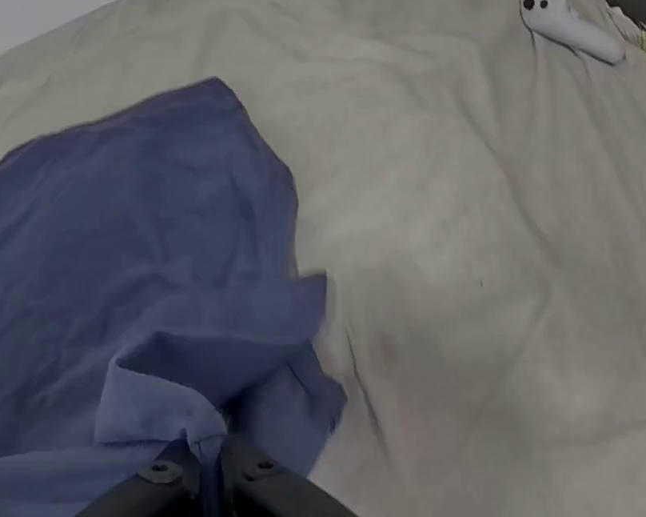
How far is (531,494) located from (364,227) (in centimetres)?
18.9

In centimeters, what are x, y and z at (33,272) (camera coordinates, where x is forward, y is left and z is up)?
(29.3, 21.5, -1.2)

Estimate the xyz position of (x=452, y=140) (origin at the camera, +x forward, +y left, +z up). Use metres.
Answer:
(0.337, -0.102, 0.088)

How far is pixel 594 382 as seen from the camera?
21.6 centimetres

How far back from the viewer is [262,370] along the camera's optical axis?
220mm

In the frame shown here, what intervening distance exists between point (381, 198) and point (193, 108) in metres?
0.198

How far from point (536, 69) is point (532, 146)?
0.116 m

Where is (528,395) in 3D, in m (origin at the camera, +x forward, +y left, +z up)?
(0.219, -0.109, -0.070)

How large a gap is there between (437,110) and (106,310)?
300mm

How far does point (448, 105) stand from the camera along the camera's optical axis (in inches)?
14.30

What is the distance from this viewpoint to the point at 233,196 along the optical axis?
1.070ft

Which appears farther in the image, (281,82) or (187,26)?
(187,26)

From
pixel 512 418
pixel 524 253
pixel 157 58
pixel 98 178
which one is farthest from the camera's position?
pixel 157 58

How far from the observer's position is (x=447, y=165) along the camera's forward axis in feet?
1.060

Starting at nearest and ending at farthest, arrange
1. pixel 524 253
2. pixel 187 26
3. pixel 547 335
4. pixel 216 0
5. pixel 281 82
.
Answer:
1. pixel 547 335
2. pixel 524 253
3. pixel 281 82
4. pixel 187 26
5. pixel 216 0

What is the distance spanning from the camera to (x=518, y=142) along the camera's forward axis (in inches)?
12.89

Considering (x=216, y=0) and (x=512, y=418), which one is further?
(x=216, y=0)

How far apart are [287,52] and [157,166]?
0.695 feet

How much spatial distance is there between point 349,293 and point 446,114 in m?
0.181

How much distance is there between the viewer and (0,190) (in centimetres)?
35.1

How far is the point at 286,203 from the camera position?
1.038 ft

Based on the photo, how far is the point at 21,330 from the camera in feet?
0.878

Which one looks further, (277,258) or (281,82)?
(281,82)
